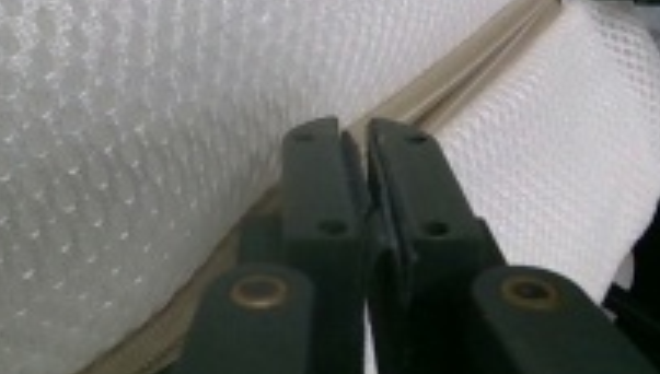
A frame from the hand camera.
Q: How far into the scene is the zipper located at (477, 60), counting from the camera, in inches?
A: The zipper located at (477, 60) sits about 7 inches away.
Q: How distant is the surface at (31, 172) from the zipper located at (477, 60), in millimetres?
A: About 125 millimetres apart.
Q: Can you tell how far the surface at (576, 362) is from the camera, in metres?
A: Looks like 0.06 metres.
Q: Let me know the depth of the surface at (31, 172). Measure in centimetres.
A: Approximately 9 centimetres.
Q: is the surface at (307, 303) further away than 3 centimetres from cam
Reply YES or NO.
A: YES.
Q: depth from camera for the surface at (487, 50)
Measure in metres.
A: Approximately 0.19 metres.
